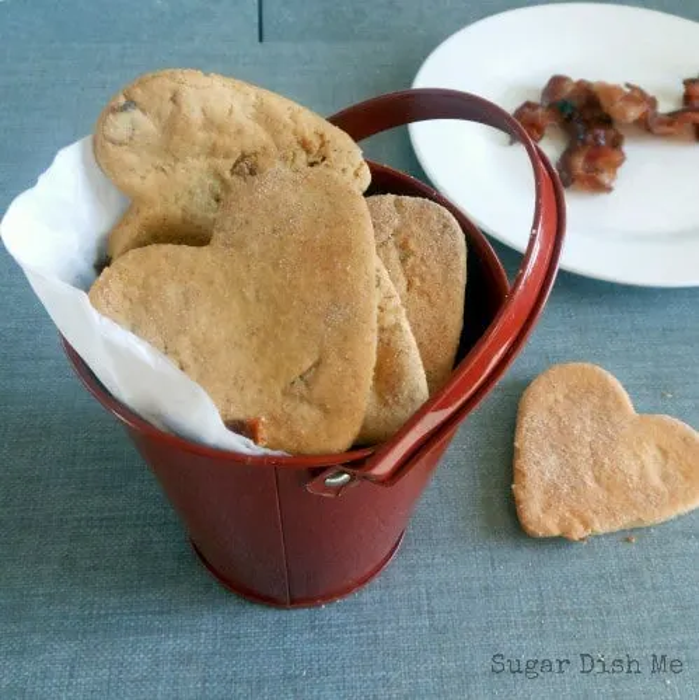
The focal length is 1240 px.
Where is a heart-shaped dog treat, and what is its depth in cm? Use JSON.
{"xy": [266, 308], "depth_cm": 33.5}
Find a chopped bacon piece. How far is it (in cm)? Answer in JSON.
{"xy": [535, 119], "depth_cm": 55.7}
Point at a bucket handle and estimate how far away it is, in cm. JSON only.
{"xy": [514, 301], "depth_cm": 32.3}
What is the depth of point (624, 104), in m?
0.562
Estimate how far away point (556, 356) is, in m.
0.479
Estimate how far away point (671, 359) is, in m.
0.482
